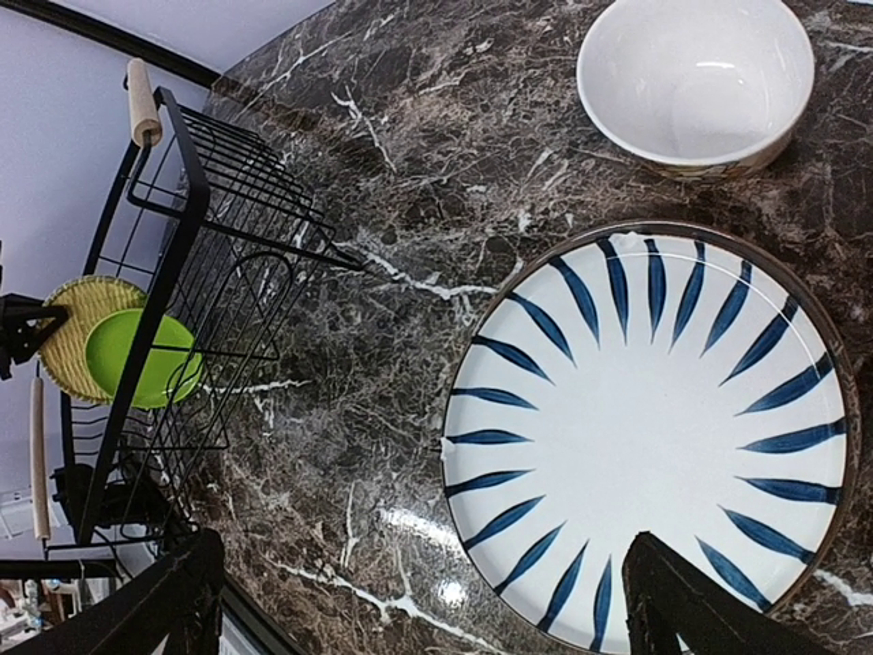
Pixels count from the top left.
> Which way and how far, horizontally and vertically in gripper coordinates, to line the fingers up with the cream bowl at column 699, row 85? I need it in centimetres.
15.0 cm right; 12.0 cm up
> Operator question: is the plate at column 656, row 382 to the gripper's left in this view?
no
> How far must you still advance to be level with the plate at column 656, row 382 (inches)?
4.1 in
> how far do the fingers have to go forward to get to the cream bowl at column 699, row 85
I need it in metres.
0.178 m
